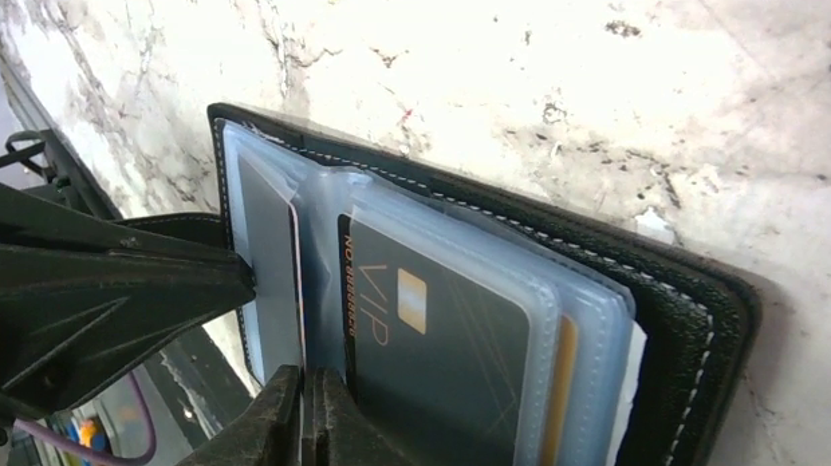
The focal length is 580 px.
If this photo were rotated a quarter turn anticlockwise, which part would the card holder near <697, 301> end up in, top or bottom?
top
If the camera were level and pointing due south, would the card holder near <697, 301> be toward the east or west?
west
